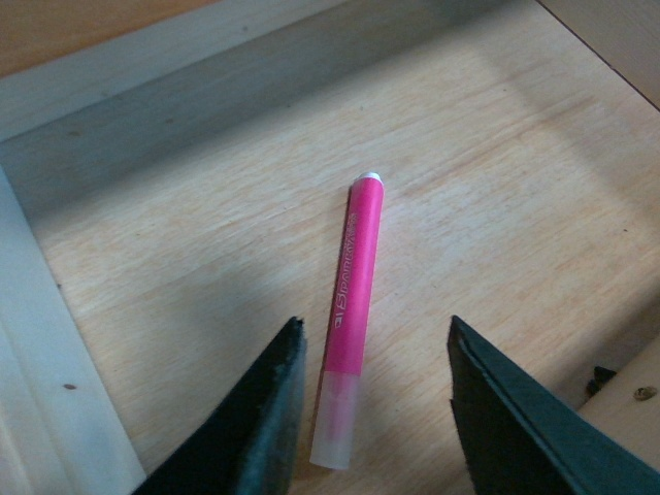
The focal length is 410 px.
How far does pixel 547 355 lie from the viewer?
200mm

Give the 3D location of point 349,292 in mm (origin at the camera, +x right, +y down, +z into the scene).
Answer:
(9, 18, 191)

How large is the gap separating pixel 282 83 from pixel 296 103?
1.7cm

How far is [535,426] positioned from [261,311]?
0.478 ft

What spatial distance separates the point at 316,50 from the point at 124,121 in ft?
0.399

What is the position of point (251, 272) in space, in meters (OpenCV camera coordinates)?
(-0.039, 0.010, 0.203)

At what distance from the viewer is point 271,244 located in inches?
8.21

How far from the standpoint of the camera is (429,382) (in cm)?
18.9

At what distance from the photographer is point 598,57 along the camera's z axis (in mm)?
278

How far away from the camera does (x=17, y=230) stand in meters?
0.186

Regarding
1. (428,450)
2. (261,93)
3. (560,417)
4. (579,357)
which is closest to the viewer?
(560,417)

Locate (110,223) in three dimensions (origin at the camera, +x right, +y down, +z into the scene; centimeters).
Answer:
(-10.9, -1.5, 20.5)

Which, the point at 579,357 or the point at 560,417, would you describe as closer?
the point at 560,417

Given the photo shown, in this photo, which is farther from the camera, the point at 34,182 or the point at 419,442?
the point at 34,182

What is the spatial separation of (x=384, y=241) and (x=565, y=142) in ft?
0.447

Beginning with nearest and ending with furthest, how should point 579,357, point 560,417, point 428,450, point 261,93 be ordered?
1. point 560,417
2. point 428,450
3. point 579,357
4. point 261,93

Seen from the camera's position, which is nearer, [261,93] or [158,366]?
[158,366]

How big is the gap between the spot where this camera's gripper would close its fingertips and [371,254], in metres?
0.102

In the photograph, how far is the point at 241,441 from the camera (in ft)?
0.209

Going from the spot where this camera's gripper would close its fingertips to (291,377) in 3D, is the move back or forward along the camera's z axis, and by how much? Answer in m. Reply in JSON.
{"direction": "back", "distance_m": 0.020}

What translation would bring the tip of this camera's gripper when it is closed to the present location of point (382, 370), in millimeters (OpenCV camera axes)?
(14, 36, 87)

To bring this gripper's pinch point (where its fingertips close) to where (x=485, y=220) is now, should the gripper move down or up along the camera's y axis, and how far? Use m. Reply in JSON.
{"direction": "up", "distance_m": 0.036}

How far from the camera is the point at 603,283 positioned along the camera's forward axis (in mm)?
217

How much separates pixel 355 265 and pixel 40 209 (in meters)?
0.159

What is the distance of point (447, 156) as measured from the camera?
0.780 ft

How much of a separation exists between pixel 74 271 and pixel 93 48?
0.360ft

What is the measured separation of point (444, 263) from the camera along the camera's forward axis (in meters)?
0.212
